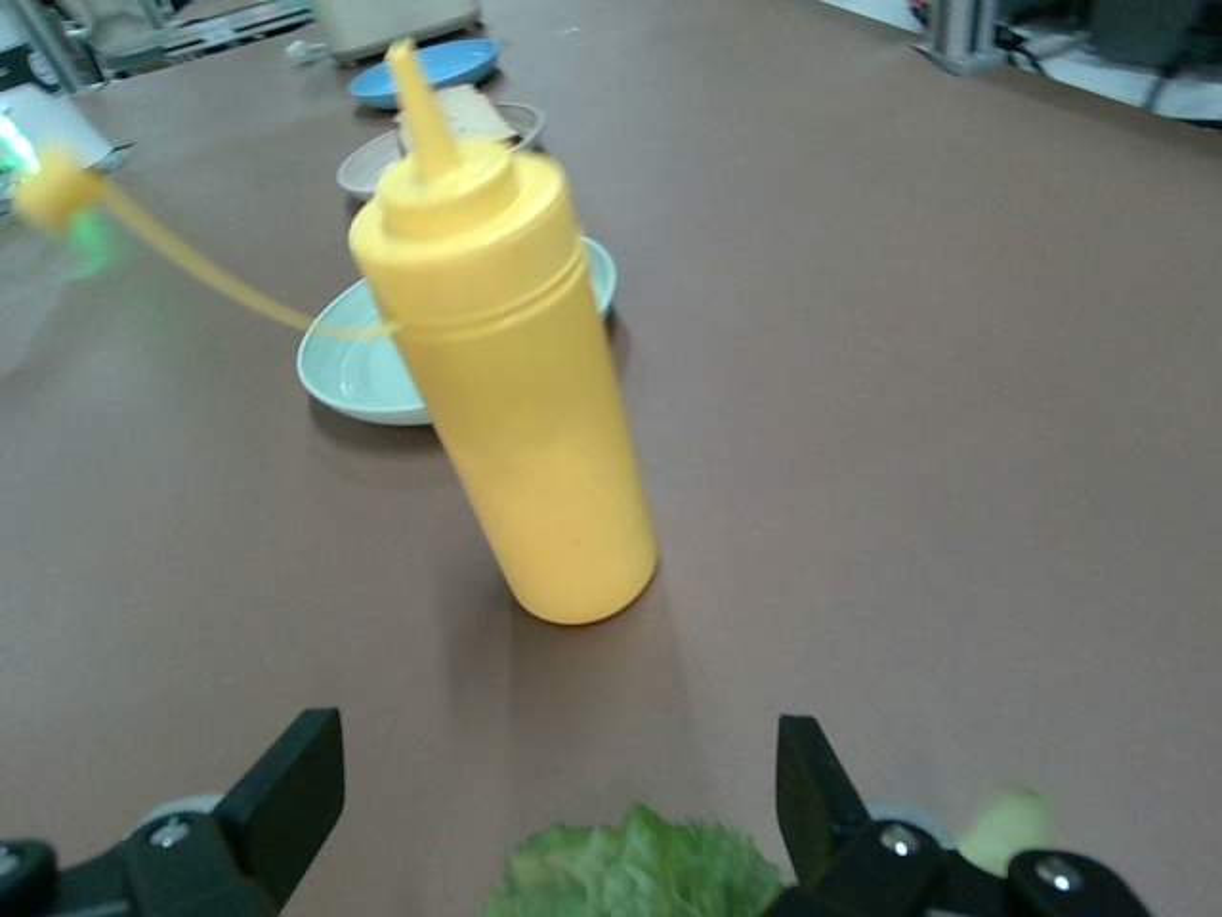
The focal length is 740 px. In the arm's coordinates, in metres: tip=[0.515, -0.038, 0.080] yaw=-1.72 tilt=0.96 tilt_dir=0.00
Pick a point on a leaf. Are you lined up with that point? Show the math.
Leaf: at (640, 870)
Spot straight below the gripper: (630, 849)
Error right in the picture: about 0.003 m
Error up in the picture: about -0.006 m
Picture right, in the arm's axes = (cos(yaw), sin(yaw)) = (cos(-1.72), sin(-1.72)) = (-0.149, -0.989)
Picture up, in the arm's axes = (-sin(yaw), cos(yaw)) = (0.989, -0.149)
Move = error right * picture right + error up * picture up = 0.003 * (-0.149, -0.989) + (-0.006) * (0.989, -0.149) = (-0.006, -0.002) m
Target = tip + move = (0.515, -0.038) + (-0.006, -0.002) = (0.509, -0.040) m
Length of the move = sqrt((-0.006)^2 + (-0.002)^2) = 0.006 m
Lined up (within 0.02 m)? 0.006 < 0.02, so yes
